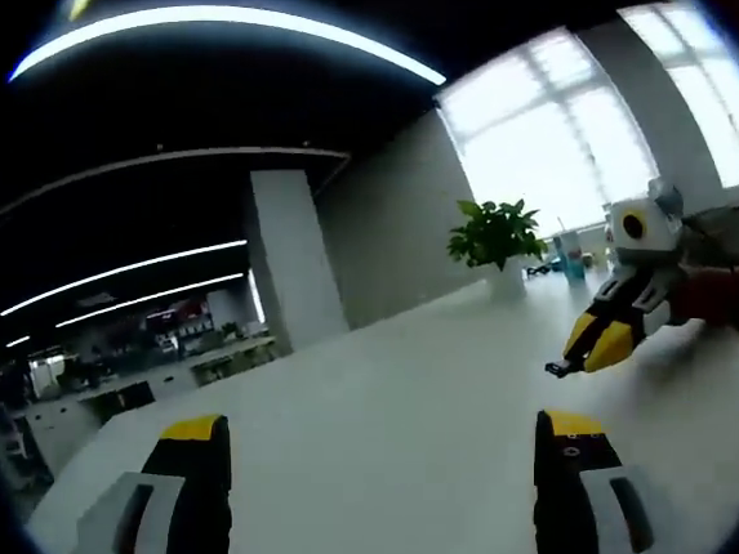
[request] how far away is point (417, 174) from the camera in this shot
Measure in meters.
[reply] In this image, the depth of point (417, 174) is roughly 2.739 meters.
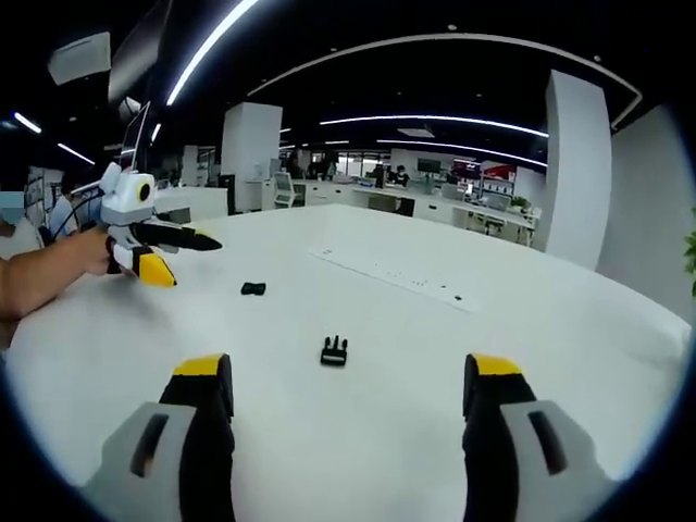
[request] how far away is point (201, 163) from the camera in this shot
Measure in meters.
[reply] In this image, the depth of point (201, 163) is roughly 4.659 meters.
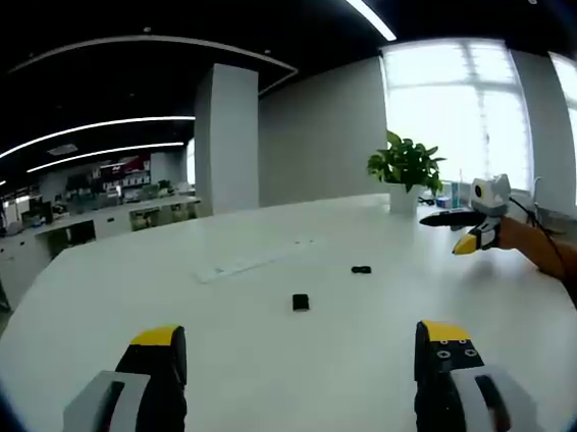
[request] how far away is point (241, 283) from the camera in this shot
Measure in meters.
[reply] In this image, the depth of point (241, 283) is roughly 0.317 meters.
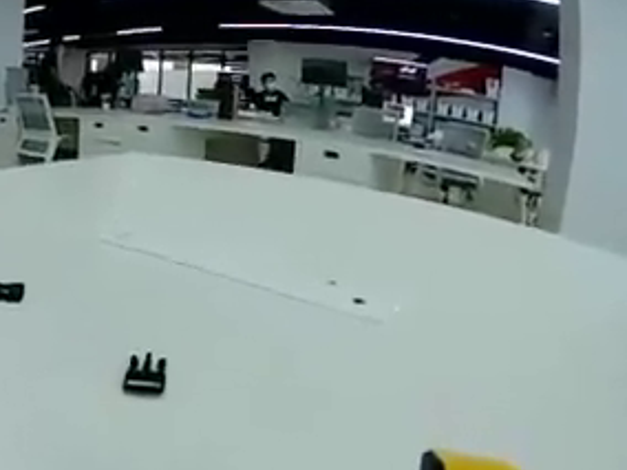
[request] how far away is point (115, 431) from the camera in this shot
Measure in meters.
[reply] In this image, the depth of point (115, 431) is roughly 0.173 meters.
